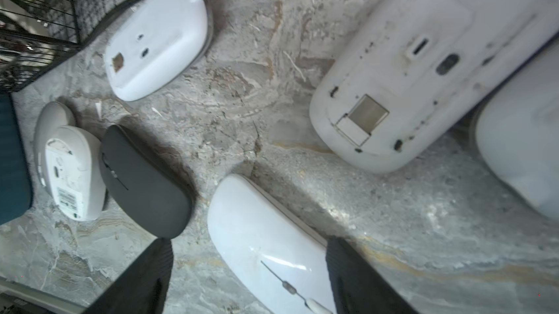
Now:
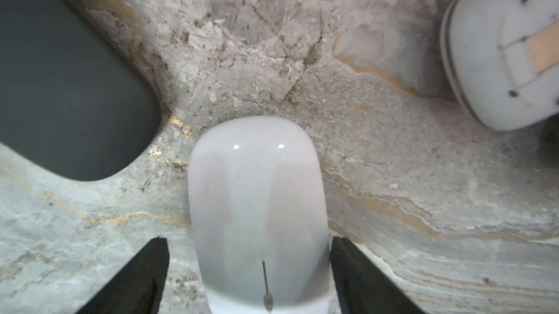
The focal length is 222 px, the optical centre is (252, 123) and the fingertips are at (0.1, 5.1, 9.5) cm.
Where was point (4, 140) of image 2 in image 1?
[137, 222]
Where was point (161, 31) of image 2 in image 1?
[187, 155]
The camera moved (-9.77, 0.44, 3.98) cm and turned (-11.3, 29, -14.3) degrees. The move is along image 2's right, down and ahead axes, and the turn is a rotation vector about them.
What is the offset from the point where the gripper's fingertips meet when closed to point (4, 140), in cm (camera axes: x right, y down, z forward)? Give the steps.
Match in image 1: (137, 222)
Lens distortion: small
Corrected for the turn = (137, 222) rotated by (11.3, -29, 14.3) degrees = (-94, 150)
Disparity in x = -94 - 4 = -98 px
Pixels from centre = -94 - 252 = -346 px
Depth = (focal length × move right - pixels from centre × move ahead) / disparity = (222 × (-9.77) - (-346) × 3.98) / (-98) = (-2168.94 - (-1377.08)) / (-98) = -791.86 / (-98) = 8.1 cm
Right of the camera = (x - centre x) × depth / focal length = (4 - 252) × 8.1 / 222 = -9.0 cm
Down from the camera = (y - centre y) × depth / focal length = (140 - 123) × 8.1 / 222 = 0.6 cm
Offset = (right, down, depth) - fingertips = (-9.0, 0.6, 8.1) - (0.1, 5.1, 9.5) = (-9.1, -4.5, -1.4) cm
Between the fingers? no
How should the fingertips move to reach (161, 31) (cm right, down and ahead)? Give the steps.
Match in image 1: (187, 155)
Lens distortion: small
Corrected for the turn = (187, 155) rotated by (11.3, -29, 14.3) degrees = (26, 73)
Disparity in x = 26 - 161 = -135 px
Pixels from centre = 26 - 252 = -226 px
Depth = (focal length × move right - pixels from centre × move ahead) / disparity = (222 × (-9.77) - (-226) × 3.98) / (-135) = (-2168.94 - (-899.48)) / (-135) = -1269.46 / (-135) = 9.4 cm
Right of the camera ≈ -3.9 cm
Down from the camera ≈ -3.6 cm
Offset = (right, down, depth) - fingertips = (-3.9, -3.6, 9.4) - (0.1, 5.1, 9.5) = (-4.0, -8.7, -0.1) cm
Between the fingers? no
